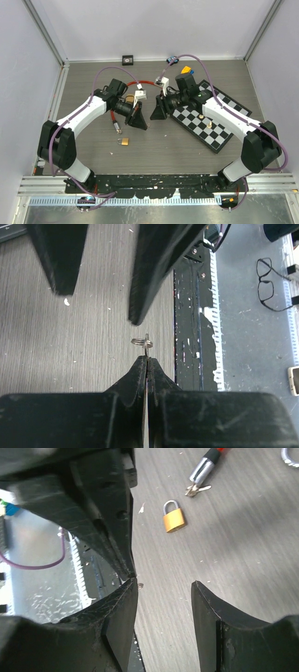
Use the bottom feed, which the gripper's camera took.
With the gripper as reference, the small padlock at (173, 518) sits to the right.
